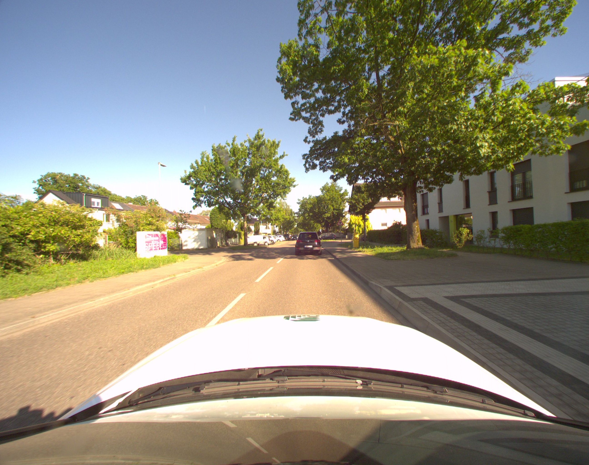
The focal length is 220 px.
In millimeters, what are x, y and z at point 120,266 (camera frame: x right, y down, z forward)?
(-7180, 1421, 8876)

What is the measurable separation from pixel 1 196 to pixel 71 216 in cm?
283

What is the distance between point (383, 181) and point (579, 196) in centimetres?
917

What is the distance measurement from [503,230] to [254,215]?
897 inches

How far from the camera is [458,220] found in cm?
1951

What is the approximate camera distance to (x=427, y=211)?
23880 mm

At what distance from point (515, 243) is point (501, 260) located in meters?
2.39

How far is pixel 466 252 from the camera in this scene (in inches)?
435

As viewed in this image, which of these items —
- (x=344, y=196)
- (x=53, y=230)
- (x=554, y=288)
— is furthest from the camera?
(x=344, y=196)

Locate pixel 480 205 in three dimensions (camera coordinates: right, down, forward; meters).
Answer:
(13.81, -1.91, 16.72)

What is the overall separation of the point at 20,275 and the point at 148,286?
5.03m

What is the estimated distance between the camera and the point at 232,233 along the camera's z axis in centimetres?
3275

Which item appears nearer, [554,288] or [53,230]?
[554,288]

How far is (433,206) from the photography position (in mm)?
22497

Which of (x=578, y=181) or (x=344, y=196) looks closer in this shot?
(x=578, y=181)

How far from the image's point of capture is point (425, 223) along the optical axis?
23938 mm

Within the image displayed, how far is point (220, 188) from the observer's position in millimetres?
24511

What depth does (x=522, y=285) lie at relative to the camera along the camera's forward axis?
474cm

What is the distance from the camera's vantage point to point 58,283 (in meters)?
6.53

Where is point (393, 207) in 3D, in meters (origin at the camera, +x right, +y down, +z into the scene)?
(19.88, -4.91, 46.33)

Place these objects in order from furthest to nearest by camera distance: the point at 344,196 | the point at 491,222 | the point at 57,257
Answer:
the point at 344,196, the point at 491,222, the point at 57,257

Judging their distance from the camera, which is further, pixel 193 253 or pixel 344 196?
pixel 344 196

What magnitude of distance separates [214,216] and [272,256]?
3750 centimetres
